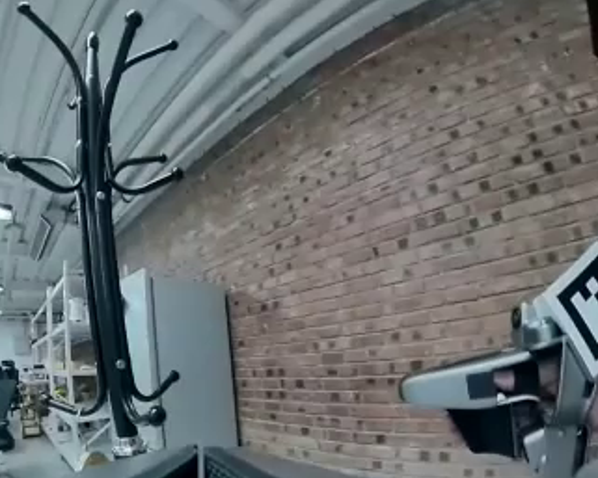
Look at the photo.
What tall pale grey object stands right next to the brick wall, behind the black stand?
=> A plain, cabinet-like box
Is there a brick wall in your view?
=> Yes, there is a brick wall in view.
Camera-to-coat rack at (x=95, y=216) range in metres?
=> 0.33 metres.
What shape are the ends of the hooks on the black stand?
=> Round, like small balls
